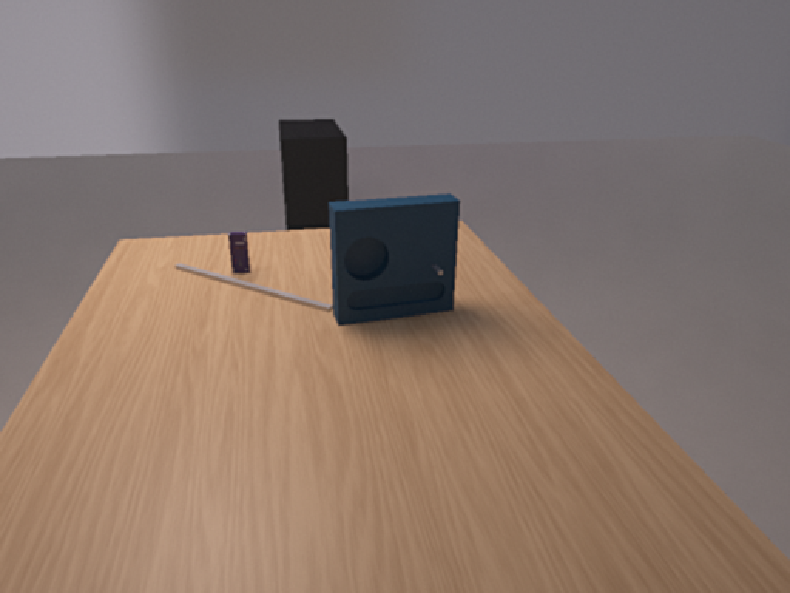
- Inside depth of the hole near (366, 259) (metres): 0.017
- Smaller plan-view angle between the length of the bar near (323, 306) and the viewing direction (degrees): 61
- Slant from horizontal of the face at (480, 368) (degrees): 0
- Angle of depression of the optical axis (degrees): 26
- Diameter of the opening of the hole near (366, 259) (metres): 0.050
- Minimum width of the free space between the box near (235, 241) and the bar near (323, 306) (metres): 0.018
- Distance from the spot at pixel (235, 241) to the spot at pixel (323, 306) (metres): 0.169
